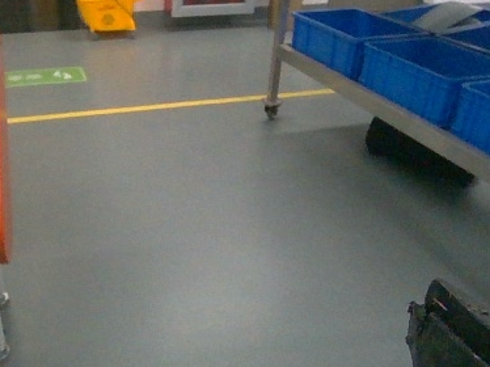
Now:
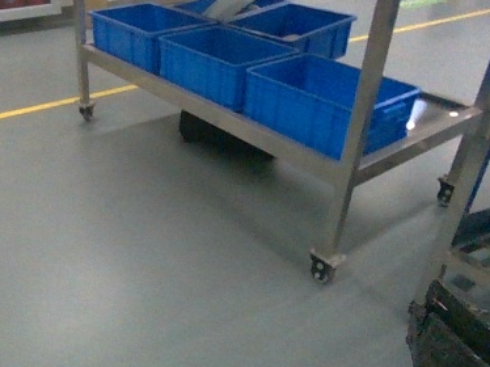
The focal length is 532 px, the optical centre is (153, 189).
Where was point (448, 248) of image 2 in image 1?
out of view
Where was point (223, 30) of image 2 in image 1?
[436, 42]
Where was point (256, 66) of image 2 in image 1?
[473, 82]
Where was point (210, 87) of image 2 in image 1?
[414, 98]
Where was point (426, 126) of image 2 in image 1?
out of view
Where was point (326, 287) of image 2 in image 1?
out of view
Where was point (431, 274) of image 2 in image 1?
out of view
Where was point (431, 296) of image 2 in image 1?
on the gripper
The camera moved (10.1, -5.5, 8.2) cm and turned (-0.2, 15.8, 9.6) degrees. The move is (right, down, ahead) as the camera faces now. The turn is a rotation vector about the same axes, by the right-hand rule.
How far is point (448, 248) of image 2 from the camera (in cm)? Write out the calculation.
In image 1: out of view, so can't triangulate
Depth ≈ 132.8 cm
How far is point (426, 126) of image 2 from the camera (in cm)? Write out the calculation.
In image 1: out of view, so can't triangulate
Depth ≈ 169.3 cm
